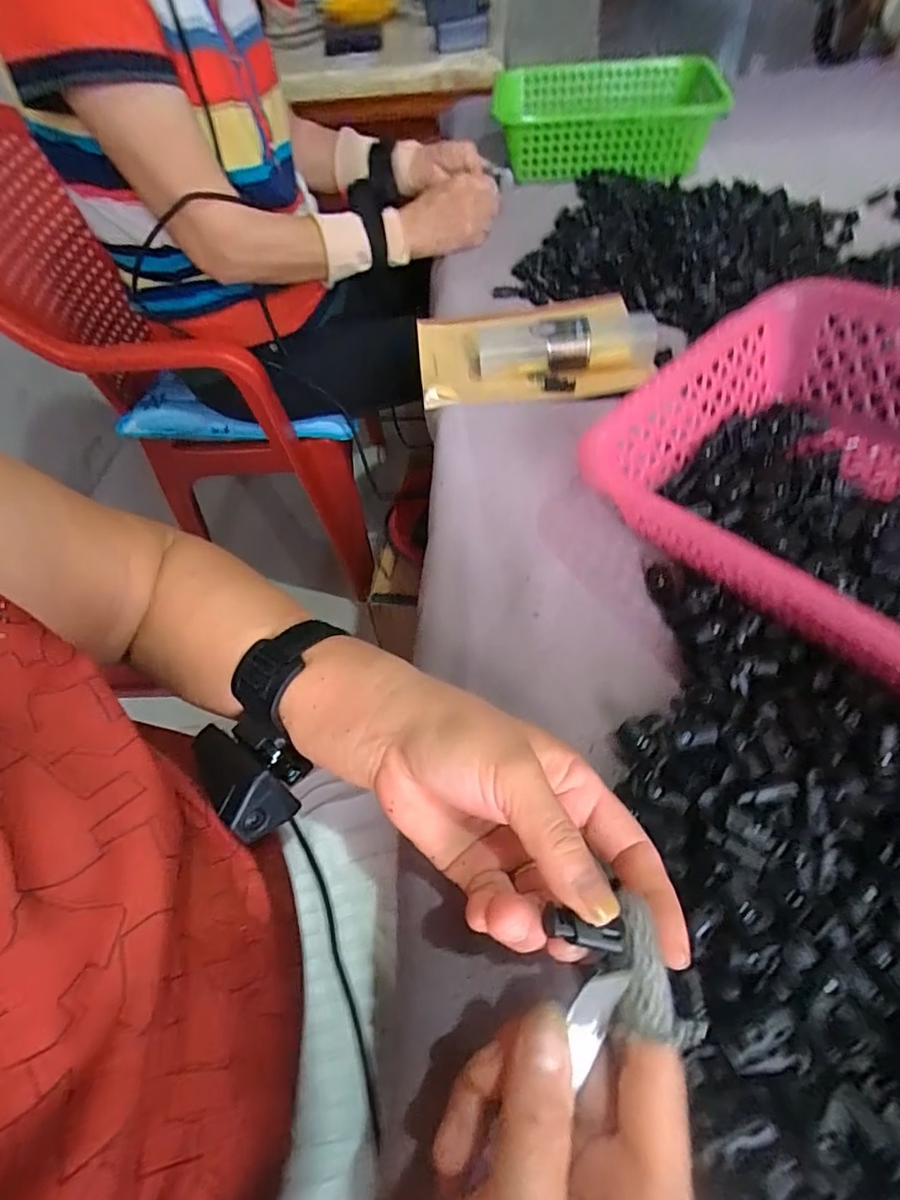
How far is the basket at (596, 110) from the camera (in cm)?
73.8
